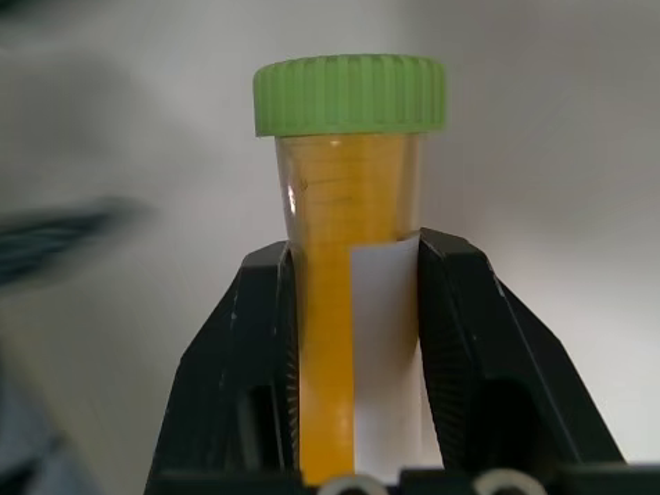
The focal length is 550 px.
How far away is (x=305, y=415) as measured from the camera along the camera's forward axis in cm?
9.7

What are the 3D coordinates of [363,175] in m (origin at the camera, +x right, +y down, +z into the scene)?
(0.005, -0.011, 0.085)

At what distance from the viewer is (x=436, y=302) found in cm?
8.3

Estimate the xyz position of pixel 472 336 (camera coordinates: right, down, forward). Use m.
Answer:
(0.018, 0.011, 0.070)

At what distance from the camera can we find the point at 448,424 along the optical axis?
7.7cm

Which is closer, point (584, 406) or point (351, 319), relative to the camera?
point (584, 406)

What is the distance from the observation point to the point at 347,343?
91 mm

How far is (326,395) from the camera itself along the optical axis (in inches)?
3.73

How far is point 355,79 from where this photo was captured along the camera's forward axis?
78mm

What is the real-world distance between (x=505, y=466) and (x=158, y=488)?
0.140 feet

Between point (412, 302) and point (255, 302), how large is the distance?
0.030m

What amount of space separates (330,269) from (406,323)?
0.055ft

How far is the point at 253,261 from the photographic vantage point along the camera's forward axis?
0.089 meters

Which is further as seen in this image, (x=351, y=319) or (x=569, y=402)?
(x=351, y=319)

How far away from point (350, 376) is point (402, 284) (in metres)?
0.018

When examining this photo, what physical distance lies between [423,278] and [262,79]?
0.041 metres

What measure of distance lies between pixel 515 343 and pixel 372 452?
0.132 feet

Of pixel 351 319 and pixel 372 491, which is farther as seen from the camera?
pixel 351 319

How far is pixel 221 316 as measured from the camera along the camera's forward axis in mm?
75

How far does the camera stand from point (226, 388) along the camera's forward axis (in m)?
0.065

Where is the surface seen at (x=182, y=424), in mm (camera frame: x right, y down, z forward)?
(-17, 20, 62)
